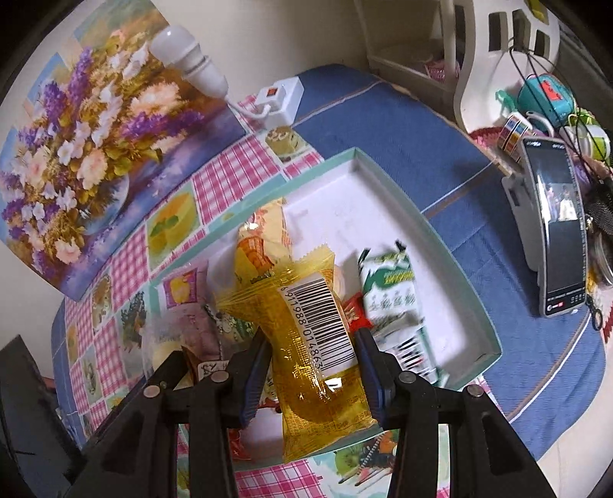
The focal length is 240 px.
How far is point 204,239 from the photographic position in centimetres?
24.0

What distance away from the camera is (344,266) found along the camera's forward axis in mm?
209

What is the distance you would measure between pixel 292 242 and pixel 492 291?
199 mm

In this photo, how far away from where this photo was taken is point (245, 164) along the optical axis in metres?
0.297

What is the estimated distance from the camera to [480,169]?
19.8cm

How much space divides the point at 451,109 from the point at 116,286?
2.150 feet

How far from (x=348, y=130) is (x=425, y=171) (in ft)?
0.380

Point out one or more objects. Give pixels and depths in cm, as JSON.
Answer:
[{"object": "barcode label", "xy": [317, 344], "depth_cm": 10.2}]

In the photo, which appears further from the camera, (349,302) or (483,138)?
(483,138)

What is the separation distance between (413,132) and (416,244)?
158 millimetres

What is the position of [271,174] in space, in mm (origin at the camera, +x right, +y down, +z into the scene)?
(-48, -118, 272)

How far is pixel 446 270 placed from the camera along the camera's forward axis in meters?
0.169

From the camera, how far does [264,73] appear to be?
1.086 feet

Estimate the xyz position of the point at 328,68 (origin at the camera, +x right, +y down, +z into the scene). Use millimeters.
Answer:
(35, -402, 341)

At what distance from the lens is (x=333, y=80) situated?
1.045ft

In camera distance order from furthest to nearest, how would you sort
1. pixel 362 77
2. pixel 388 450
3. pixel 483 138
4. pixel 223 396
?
1. pixel 362 77
2. pixel 483 138
3. pixel 388 450
4. pixel 223 396

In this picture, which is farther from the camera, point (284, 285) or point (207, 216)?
point (207, 216)

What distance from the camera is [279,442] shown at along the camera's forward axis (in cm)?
17.3
